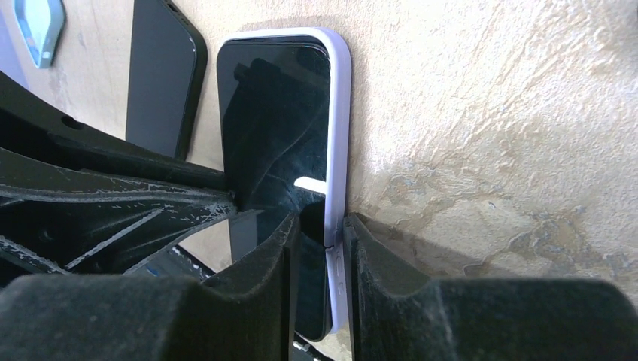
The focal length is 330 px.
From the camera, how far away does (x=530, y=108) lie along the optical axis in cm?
9.2

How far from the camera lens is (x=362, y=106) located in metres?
0.128

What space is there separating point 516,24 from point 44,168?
17.0 cm

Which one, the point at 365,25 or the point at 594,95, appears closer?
the point at 594,95

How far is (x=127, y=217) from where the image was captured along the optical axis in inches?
6.06

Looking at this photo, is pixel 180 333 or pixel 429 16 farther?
pixel 429 16

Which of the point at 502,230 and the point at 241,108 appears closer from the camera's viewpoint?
the point at 502,230

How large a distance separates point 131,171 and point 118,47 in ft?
0.522

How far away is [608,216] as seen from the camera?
8.8cm

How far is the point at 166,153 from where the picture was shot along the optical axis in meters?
0.239

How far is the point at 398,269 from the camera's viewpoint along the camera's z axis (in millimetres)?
83

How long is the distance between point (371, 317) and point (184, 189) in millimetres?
124

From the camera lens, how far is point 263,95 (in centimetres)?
14.6

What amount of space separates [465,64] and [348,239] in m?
0.070

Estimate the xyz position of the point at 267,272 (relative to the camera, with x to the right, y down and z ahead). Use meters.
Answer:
(-0.014, 0.021, 0.081)

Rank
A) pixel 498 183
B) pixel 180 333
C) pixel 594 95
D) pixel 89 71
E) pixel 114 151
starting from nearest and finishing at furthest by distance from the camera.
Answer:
pixel 180 333 → pixel 594 95 → pixel 498 183 → pixel 114 151 → pixel 89 71

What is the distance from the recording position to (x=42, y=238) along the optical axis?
141 millimetres

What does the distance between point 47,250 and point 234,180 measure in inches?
3.49

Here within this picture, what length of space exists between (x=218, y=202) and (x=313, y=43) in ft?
0.312

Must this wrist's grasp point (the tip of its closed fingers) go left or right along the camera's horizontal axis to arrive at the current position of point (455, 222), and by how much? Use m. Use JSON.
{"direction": "right", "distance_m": 0.049}

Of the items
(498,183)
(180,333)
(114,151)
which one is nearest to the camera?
(180,333)

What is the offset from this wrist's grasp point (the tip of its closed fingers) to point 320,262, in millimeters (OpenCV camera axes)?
(-1, 21, 4)

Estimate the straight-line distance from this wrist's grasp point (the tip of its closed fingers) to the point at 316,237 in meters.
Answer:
0.009

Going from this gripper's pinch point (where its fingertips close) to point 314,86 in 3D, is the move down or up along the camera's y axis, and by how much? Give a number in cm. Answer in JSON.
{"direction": "up", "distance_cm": 5.4}

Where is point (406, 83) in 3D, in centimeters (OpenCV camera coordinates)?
(2.8, -3.5, 11.3)

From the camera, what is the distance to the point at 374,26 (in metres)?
0.114

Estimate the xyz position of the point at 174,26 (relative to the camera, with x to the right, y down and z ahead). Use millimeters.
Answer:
(-86, -91, 185)
